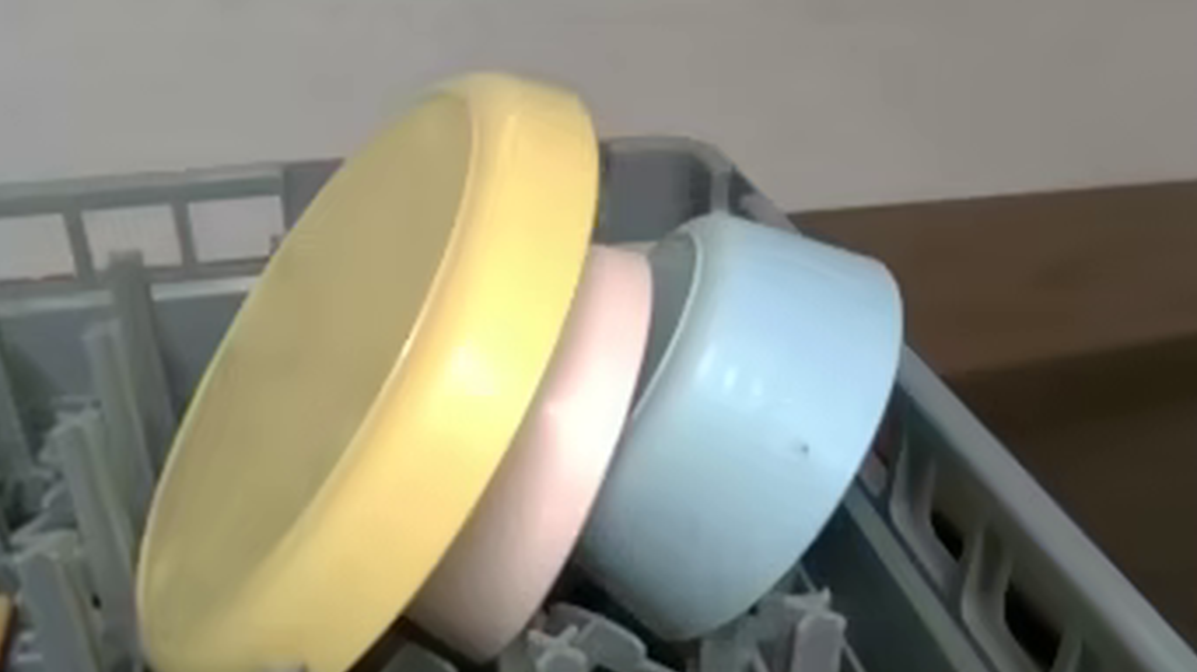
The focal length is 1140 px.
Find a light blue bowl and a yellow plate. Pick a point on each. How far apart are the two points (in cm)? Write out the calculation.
Light blue bowl: pixel (775, 344), depth ≈ 26.5 cm
Yellow plate: pixel (386, 355), depth ≈ 22.8 cm
Difference in the image plane ≈ 8.6 cm
Depth difference = 26.5 − 22.8 = 3.7 cm
Total distance = √(difference in the image plane² + depth difference²) = √(8.6² + 3.7²) = 9.4 cm
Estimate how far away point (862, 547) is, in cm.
30.8
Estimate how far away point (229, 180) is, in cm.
41.9
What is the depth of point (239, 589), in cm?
23.4
